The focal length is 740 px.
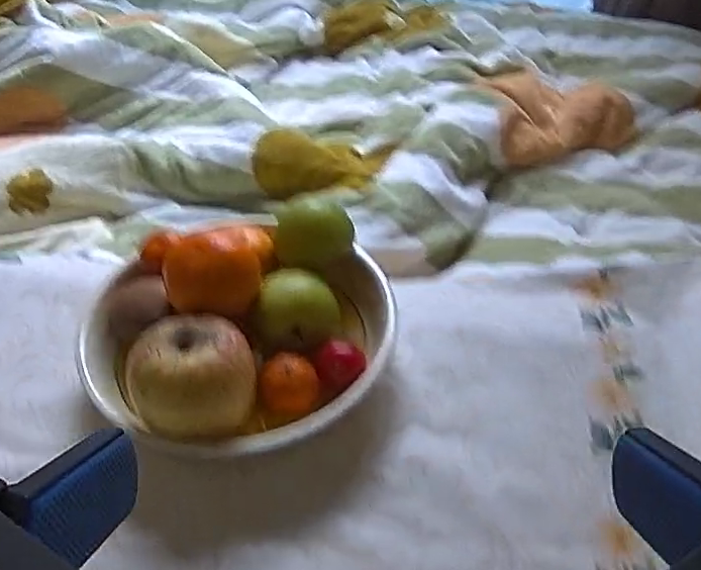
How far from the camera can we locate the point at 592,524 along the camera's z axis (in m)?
0.375

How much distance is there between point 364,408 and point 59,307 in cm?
23.8

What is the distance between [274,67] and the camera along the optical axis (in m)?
1.177

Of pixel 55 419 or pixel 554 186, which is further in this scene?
pixel 554 186

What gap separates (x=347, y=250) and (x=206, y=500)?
177 mm

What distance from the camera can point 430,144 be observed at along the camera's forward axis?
0.886 metres

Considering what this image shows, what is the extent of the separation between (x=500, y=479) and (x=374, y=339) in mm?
115

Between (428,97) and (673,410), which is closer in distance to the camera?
(673,410)

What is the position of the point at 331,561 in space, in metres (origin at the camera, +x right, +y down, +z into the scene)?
(-0.010, 0.142, 0.369)

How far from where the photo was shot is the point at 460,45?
1.154 m

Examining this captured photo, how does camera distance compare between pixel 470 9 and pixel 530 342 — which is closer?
pixel 530 342

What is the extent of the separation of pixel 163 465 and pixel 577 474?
0.234 m

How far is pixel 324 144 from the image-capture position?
39.22 inches

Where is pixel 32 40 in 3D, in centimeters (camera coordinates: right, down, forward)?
(-48.4, -36.6, 103.1)

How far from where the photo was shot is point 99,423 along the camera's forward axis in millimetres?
437

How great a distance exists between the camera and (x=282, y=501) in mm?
396

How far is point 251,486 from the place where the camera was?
40.4 centimetres

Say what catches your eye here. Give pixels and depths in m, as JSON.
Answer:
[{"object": "bowl", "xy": [373, 284], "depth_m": 0.477}]
